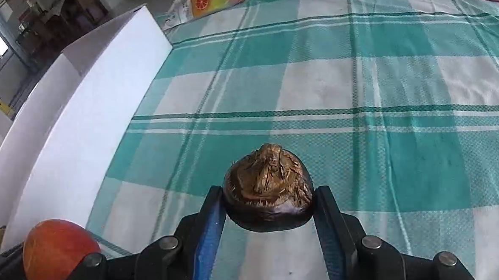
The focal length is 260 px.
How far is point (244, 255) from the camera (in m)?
0.19
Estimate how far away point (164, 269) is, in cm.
6.3
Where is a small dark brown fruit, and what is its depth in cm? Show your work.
Location: (267, 187)
Edges: (224, 192), (311, 182)
Apparent size = sqrt((311 - 224)^2 + (192 - 182)^2) = 88 px
Real size: about 3.8 cm
Distance = focal length * real size / apparent size = 260 * 3.8 / 88 = 11.2 cm
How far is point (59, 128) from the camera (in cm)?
23.1
